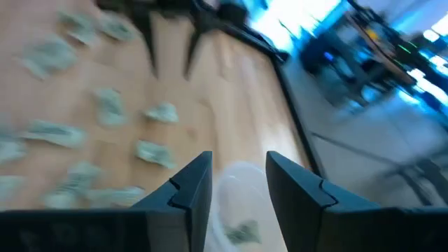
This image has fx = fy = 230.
the sachet at (246, 231) forward distance from tips along the gripper's axis:
4.3 inches.
TCP to the cup at (233, 196) along tool axis:
5.0 inches.
the sachet at (246, 231) side relative to gripper (left/right):
Right.
